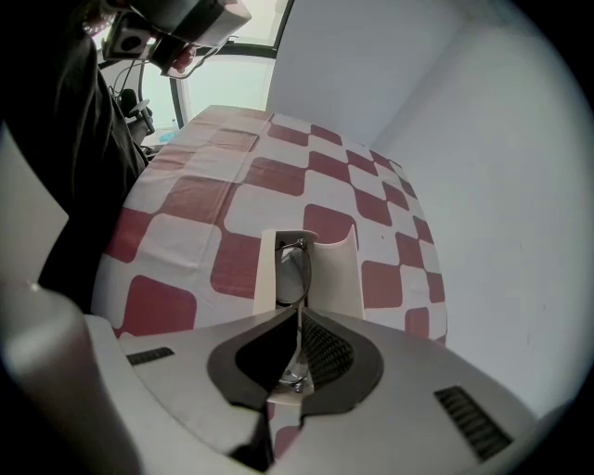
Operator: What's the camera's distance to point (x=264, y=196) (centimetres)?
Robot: 17.8
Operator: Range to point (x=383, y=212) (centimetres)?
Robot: 24.3
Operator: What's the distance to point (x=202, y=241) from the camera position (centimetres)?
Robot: 13.3
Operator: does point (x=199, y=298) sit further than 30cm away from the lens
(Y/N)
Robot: N
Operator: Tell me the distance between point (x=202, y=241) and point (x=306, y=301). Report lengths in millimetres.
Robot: 129
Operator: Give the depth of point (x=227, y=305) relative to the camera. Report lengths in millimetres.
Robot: 119
